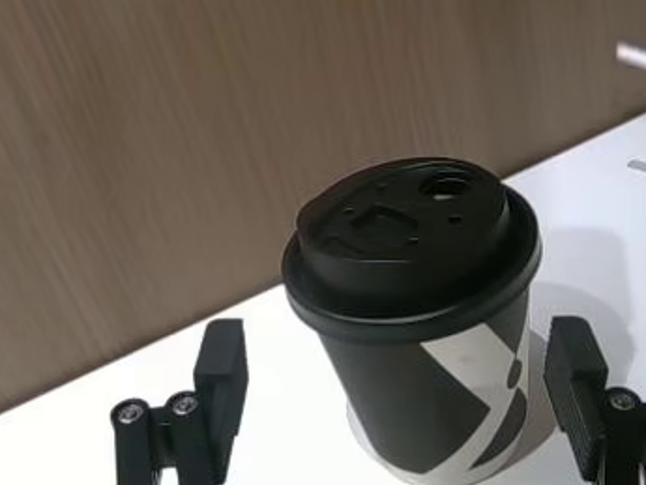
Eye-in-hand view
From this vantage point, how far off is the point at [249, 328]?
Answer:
roughly 401 mm
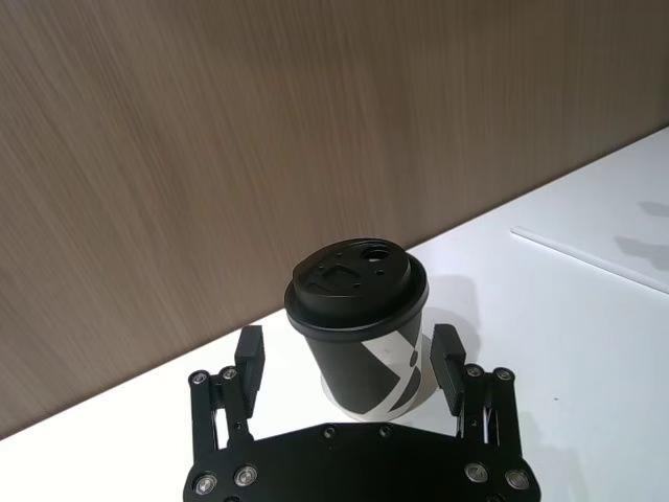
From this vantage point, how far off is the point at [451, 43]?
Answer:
roughly 384 mm
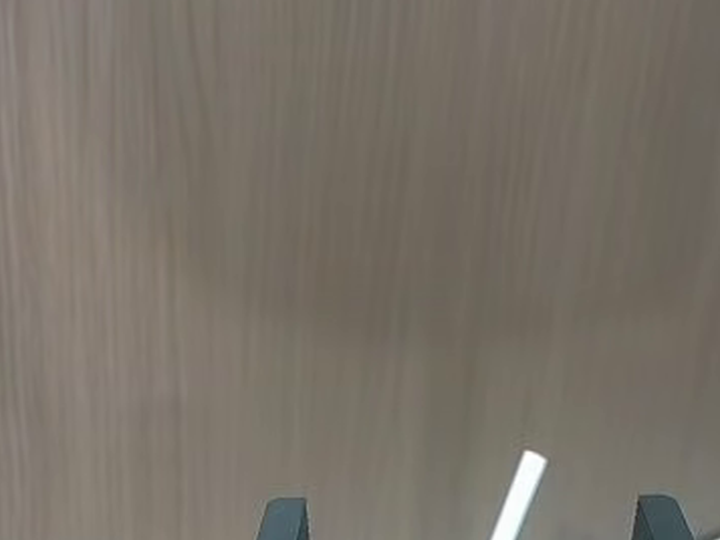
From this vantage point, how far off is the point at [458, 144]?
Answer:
roughly 396 mm
